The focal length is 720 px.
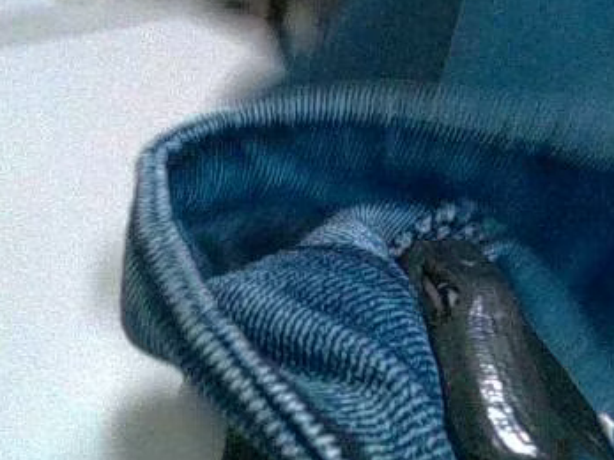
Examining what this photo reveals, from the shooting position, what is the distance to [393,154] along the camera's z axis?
94mm

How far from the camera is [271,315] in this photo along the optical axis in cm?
6.6

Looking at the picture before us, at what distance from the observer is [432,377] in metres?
0.06

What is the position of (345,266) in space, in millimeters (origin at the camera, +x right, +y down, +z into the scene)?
(4, 4, 73)

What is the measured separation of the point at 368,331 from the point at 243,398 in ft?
0.04

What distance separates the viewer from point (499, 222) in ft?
0.34

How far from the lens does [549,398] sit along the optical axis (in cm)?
6.5

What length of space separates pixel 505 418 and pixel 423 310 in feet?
0.05

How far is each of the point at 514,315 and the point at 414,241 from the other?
1.5 cm

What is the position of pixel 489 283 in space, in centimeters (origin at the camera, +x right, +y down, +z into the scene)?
(1.9, 0.6, 7.4)

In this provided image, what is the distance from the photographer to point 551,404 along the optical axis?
6.4cm

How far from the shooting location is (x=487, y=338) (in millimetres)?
68

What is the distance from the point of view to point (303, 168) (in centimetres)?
9.1

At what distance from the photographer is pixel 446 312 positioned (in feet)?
0.23

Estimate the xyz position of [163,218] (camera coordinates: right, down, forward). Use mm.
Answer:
(-14, -1, 71)
